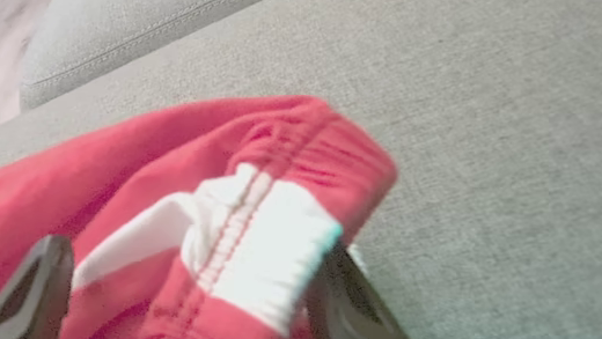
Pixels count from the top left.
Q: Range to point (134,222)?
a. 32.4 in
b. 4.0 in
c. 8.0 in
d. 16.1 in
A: b.
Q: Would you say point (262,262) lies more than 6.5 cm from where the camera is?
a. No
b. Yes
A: b.
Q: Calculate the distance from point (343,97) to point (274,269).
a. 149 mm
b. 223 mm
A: a.
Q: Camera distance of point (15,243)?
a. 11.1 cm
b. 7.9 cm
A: a.
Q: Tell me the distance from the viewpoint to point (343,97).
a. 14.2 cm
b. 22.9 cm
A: b.
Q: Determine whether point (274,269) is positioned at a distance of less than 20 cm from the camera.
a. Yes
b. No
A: a.
